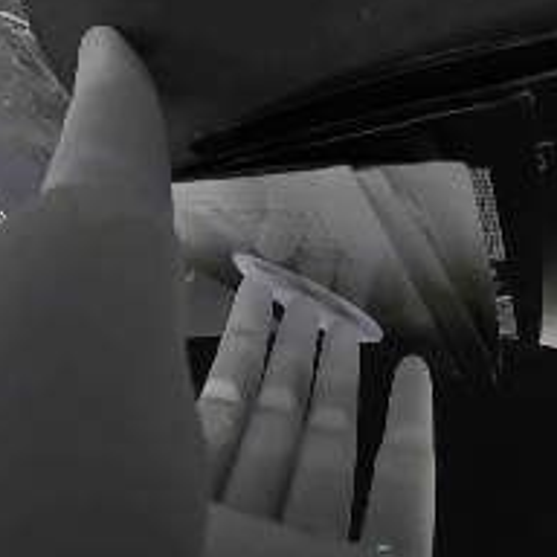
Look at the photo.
How far off is pixel (221,140) from pixel (253,100) (m)? 0.021 m
How far off is pixel (47,143) from pixel (192,97) (m)? 0.066 m
How far off is pixel (337,149) from pixel (47,18) (m)? 0.096 m
Give me the depth of pixel (253,100). Give it in m. 0.128 m
Tell me the distance from the viewpoint to pixel (192,97). Give it in m. 0.125 m
Pixel (221,140) — depth (m)? 0.142 m
Estimate the camera's range to pixel (253,97). Give it in m. 0.126 m
